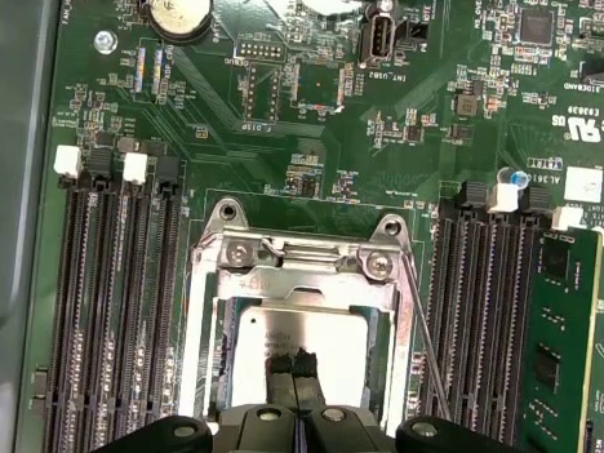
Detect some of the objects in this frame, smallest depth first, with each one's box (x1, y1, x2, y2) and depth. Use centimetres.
silver screw: [412, 422, 438, 438]; 10.1 cm
silver screw: [323, 408, 346, 422]; 11.1 cm
silver screw: [367, 252, 391, 279]; 16.8 cm
black memory slot: [112, 182, 151, 439]; 16.8 cm
silver screw: [93, 30, 117, 55]; 16.9 cm

